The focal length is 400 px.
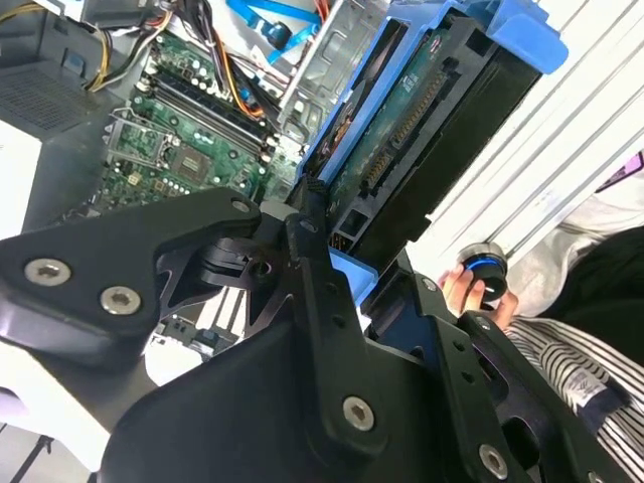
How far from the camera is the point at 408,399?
7.9 cm

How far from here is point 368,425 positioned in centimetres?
6.3

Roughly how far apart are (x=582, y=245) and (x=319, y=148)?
783mm

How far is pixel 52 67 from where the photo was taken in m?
0.42

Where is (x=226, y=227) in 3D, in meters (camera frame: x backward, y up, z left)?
(-0.100, 0.003, 0.023)

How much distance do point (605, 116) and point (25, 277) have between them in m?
0.56

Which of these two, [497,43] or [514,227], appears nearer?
[497,43]

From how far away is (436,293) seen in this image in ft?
0.41

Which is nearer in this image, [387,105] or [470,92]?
[470,92]

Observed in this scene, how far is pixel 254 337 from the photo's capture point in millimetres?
79

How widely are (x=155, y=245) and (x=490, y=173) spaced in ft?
1.59

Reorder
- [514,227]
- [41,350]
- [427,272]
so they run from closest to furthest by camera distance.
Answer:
[41,350] < [514,227] < [427,272]

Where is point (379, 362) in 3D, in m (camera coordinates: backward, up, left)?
(-0.086, -0.026, -0.013)

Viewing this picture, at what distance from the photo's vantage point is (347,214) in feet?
0.40

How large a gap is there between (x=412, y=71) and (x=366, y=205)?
1.62 inches

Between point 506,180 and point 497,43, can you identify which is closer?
point 497,43

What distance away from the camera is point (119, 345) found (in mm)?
62

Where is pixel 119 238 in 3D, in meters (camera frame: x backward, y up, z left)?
(-0.077, 0.000, 0.039)

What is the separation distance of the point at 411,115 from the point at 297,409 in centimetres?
8.1

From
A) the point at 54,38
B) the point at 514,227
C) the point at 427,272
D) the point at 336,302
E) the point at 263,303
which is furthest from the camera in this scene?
the point at 427,272

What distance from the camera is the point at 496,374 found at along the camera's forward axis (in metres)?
0.11

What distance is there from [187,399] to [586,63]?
20.46 inches

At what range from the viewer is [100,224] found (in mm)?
78
